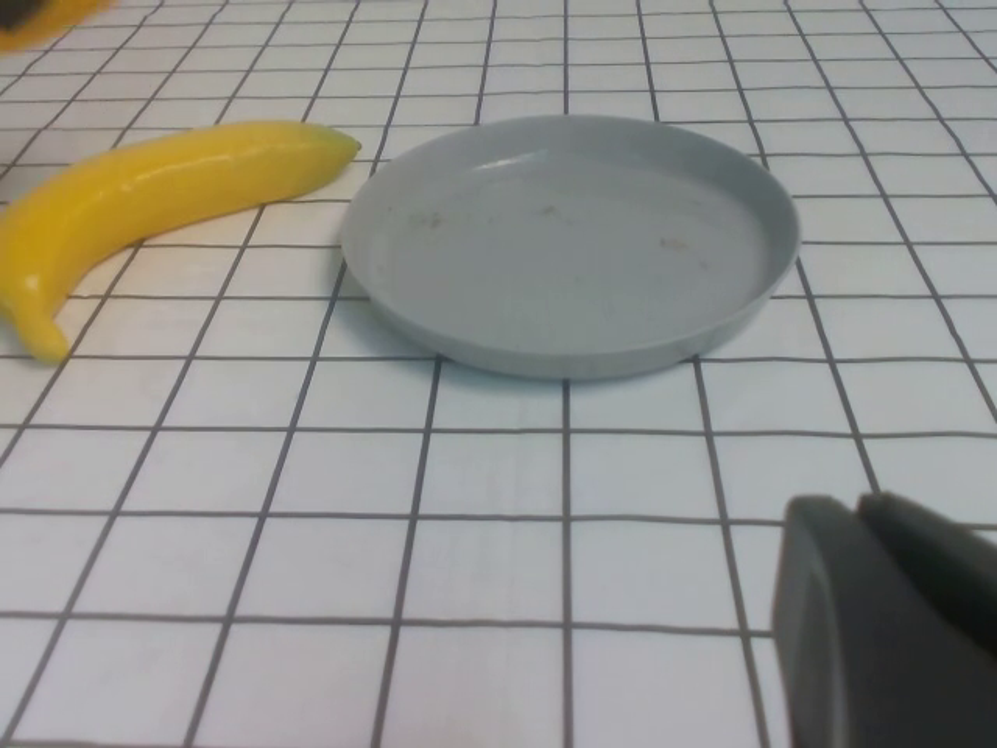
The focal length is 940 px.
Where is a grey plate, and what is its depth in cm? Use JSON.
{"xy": [569, 240], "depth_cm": 42.1}
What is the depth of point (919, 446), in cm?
32.0
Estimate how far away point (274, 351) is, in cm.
37.7
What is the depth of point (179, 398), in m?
0.357
